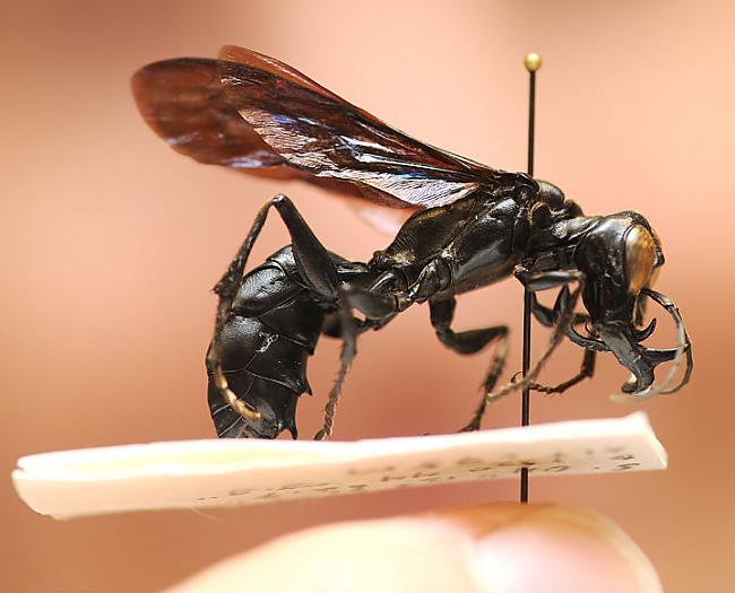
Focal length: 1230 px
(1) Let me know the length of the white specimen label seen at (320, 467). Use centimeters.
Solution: Maybe 2.9 centimeters.
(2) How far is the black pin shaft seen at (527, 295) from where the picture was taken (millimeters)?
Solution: Depth: 72 millimeters.
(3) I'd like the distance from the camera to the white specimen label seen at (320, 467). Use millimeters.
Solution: Maybe 55 millimeters.
